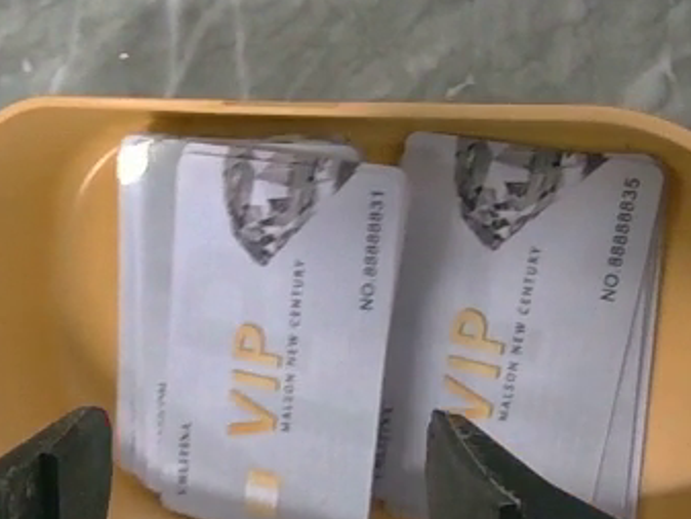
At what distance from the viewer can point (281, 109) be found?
7.29 inches

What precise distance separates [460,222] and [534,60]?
0.037 m

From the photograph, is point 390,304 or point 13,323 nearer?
point 390,304

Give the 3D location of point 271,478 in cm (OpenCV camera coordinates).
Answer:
(-1.7, 5.0, 19.8)

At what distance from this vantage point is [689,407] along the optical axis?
0.597 feet

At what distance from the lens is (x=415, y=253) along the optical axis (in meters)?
0.197

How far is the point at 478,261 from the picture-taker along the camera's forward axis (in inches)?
7.62

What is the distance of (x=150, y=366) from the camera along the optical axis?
21.4cm

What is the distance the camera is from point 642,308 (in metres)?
0.184

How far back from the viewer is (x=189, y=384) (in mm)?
205

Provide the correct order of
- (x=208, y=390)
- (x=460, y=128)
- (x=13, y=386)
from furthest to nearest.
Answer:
1. (x=13, y=386)
2. (x=208, y=390)
3. (x=460, y=128)

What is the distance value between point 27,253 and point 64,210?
0.049ft

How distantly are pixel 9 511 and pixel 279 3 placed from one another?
0.150 m

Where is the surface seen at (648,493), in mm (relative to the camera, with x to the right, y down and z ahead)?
(63, 49, 185)

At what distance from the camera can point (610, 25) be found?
0.187 m

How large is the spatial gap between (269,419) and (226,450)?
1.5 centimetres

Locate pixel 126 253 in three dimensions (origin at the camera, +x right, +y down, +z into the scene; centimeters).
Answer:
(-5.4, -0.1, 21.6)

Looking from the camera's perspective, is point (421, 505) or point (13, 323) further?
point (13, 323)

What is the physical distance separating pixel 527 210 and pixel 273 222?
0.053 m

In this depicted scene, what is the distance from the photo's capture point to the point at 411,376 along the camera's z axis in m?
0.200

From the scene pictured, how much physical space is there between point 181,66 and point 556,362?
120 millimetres

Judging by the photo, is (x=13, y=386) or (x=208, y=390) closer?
(x=208, y=390)

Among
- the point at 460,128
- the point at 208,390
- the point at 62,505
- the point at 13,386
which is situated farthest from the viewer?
the point at 13,386
